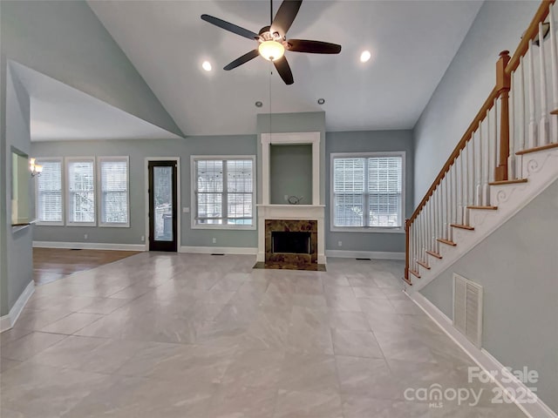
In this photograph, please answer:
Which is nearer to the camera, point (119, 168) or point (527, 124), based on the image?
point (527, 124)

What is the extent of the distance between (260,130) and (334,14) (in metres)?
2.47

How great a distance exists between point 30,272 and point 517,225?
221 inches

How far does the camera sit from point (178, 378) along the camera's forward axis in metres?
1.79

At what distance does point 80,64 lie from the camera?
345 cm

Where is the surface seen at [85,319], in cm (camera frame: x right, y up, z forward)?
(-225, -128, 269)

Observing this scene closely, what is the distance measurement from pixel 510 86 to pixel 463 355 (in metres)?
2.34

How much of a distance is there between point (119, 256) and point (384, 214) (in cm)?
652

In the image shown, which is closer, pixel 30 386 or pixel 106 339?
pixel 30 386

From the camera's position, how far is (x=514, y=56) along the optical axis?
1.79 m

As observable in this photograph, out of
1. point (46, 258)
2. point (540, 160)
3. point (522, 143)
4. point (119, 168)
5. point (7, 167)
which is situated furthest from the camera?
point (119, 168)

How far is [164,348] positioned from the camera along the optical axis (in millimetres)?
2156

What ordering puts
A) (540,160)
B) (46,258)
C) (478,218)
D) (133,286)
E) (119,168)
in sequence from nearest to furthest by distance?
(540,160), (478,218), (133,286), (46,258), (119,168)

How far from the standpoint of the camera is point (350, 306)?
10.1 ft

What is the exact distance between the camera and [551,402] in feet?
4.55

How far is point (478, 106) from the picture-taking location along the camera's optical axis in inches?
127

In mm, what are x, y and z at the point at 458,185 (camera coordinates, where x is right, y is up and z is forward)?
(1964, 263, 2545)

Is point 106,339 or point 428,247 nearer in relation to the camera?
point 106,339

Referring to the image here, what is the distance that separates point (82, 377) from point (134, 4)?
4745mm

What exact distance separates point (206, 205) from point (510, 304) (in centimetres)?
586

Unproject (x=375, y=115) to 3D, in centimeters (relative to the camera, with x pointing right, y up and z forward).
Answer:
(215, 209, 517)

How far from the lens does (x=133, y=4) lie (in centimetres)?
349

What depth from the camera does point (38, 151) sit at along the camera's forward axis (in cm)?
653
